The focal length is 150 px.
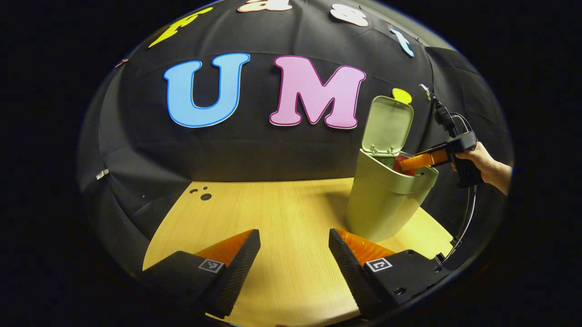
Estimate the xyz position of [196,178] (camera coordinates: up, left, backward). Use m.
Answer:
(-0.059, 0.460, -0.600)

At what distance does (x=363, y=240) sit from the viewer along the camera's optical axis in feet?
0.357

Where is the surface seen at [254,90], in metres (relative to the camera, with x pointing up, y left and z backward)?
(0.285, 0.119, -0.402)

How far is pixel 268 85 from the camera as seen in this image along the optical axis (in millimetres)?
399

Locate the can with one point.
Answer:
[399, 162]

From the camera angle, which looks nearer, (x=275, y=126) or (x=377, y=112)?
(x=377, y=112)

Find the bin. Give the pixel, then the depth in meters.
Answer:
[386,204], 0.283 meters

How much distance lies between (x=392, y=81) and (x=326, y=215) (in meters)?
0.713

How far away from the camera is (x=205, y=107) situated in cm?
39.3

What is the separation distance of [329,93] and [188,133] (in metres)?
0.548

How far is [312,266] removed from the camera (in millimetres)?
301

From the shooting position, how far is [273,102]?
17.28 inches

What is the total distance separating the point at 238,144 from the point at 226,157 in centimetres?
8.6

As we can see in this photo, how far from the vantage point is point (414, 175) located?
237 mm

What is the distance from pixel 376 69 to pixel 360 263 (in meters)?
0.690

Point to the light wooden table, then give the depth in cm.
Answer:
[273, 213], 49.5 cm

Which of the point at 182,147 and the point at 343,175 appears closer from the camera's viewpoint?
the point at 182,147

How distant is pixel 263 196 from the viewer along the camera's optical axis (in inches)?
22.97

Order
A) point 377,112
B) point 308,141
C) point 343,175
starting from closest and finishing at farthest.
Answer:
point 377,112
point 308,141
point 343,175

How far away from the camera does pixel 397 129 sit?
36.5 centimetres
